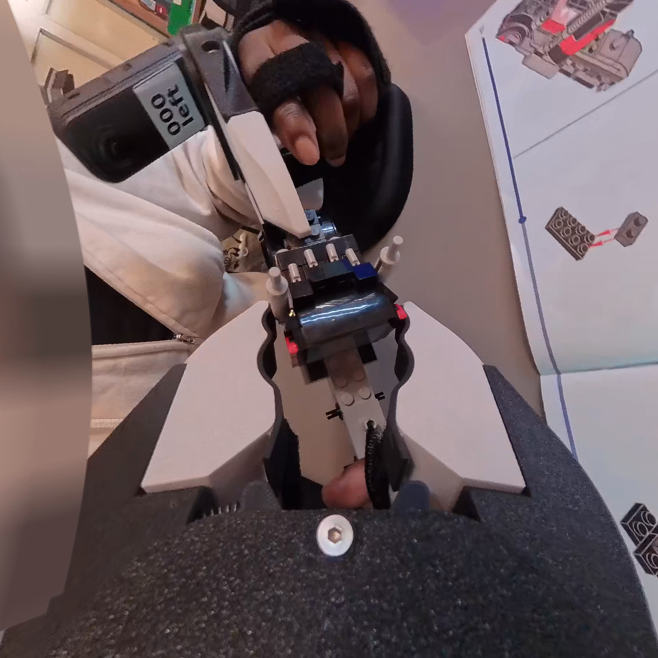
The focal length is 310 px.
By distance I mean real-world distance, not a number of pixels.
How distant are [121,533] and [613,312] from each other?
0.149 m

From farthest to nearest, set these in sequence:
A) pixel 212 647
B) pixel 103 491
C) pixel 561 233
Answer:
pixel 561 233, pixel 103 491, pixel 212 647

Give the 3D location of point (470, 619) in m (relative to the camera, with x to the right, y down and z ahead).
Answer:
(0.019, 0.040, 0.042)

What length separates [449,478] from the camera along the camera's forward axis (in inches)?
2.48

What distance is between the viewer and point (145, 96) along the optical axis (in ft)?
0.583

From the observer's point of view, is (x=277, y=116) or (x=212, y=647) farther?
(x=277, y=116)

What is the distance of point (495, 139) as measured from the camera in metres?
0.147

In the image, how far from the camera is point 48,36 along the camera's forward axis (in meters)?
3.937

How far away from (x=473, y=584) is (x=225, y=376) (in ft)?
0.232

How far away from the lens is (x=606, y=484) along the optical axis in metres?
0.099

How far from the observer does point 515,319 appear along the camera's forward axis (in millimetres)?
130

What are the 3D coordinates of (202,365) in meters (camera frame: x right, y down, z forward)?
(-0.037, 0.011, 0.092)

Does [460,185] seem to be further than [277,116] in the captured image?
Yes

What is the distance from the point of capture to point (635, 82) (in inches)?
4.14

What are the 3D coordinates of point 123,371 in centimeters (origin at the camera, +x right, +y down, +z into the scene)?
(-17.5, 3.6, 27.0)

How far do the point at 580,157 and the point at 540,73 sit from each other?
2.01 inches

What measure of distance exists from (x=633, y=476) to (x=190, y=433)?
132mm

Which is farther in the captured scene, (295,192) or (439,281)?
(439,281)

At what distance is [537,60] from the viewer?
0.135 meters

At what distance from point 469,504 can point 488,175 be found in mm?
152

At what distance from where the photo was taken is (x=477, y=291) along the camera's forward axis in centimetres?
14.5

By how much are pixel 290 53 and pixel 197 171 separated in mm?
254

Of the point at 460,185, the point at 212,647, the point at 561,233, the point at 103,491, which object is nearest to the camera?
the point at 212,647
